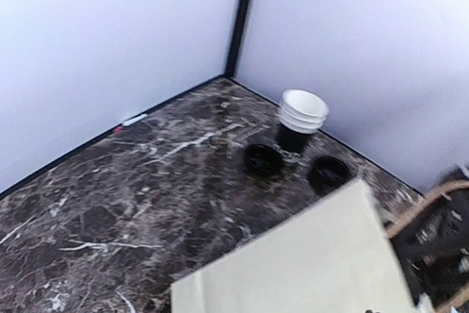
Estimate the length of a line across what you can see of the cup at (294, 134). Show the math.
True span ≈ 15.7 cm
Edges: (286, 161), (309, 92)
Span in pixels = √((309 - 286)² + (161 - 92)²) = 73 px
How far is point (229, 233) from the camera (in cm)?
55.1
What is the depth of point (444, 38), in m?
0.562
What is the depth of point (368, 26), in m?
0.667
